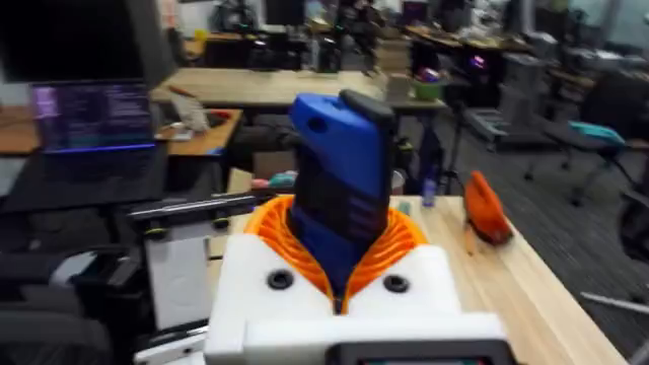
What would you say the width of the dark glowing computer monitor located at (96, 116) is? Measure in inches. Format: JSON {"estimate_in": 7.6}
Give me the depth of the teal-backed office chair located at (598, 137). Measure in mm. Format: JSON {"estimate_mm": 2162}
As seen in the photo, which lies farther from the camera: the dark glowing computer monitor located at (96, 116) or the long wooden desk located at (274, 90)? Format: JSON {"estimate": "long wooden desk"}
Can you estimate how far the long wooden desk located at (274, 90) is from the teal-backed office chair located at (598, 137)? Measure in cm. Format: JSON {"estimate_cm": 196.2}
